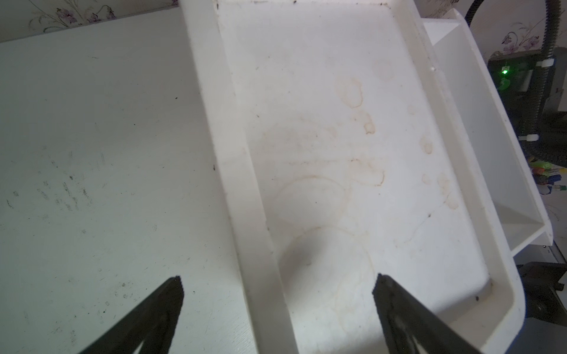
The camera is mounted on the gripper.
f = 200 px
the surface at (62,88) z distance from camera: 12.4 inches
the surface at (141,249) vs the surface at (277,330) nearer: the surface at (277,330)
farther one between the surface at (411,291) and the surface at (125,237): the surface at (125,237)
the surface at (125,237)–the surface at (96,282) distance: 2.5 inches
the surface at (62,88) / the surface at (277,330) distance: 18.0 inches
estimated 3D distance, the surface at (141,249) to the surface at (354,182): 12.8 inches
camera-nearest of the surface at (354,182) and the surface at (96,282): the surface at (354,182)
